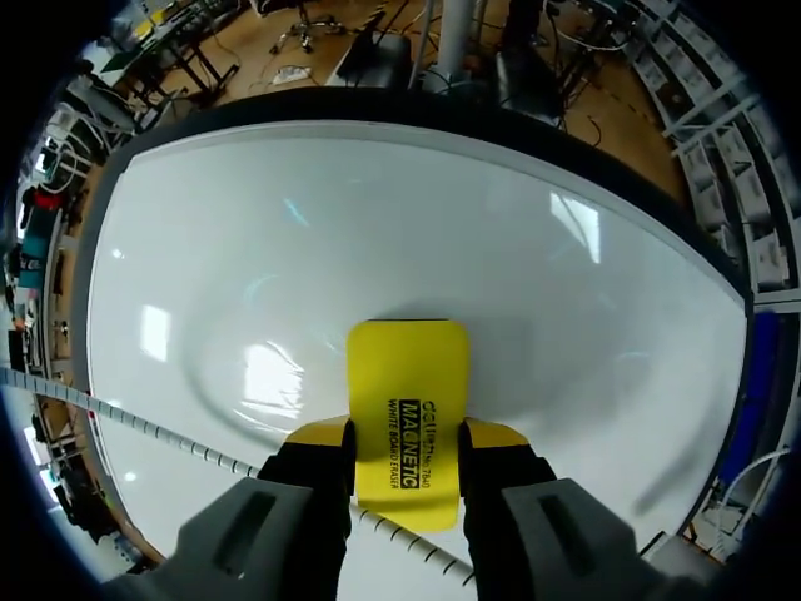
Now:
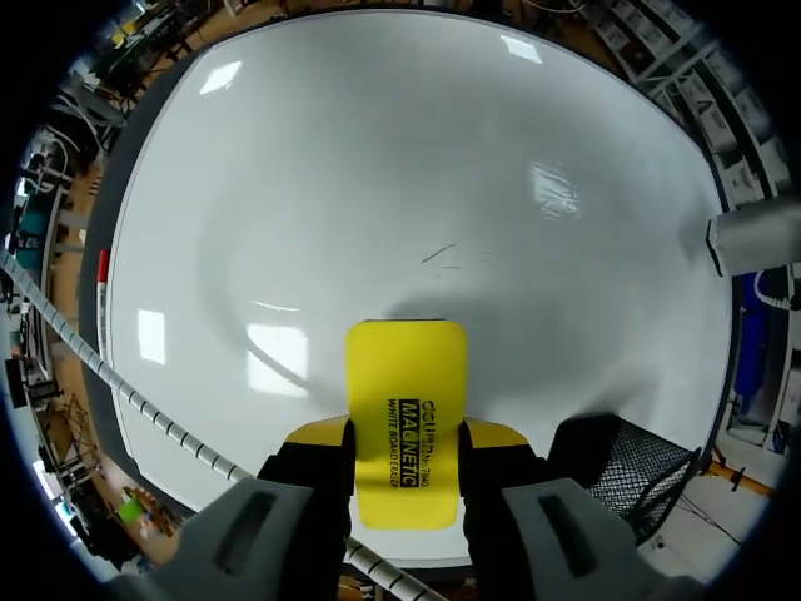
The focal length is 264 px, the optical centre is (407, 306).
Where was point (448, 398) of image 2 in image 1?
moved
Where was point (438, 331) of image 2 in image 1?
moved
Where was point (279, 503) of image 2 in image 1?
on the gripper
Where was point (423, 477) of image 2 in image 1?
moved
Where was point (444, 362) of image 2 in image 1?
moved
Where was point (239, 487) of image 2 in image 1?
on the gripper
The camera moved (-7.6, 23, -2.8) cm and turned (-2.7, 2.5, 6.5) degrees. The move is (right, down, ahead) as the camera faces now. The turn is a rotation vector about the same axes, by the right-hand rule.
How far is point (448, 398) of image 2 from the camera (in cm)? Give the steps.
In image 1: it moved, so can't triangulate
Depth by eye ≈ 10.1 cm
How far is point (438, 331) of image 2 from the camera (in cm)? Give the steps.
In image 1: it moved, so can't triangulate
Depth by eye ≈ 10.4 cm
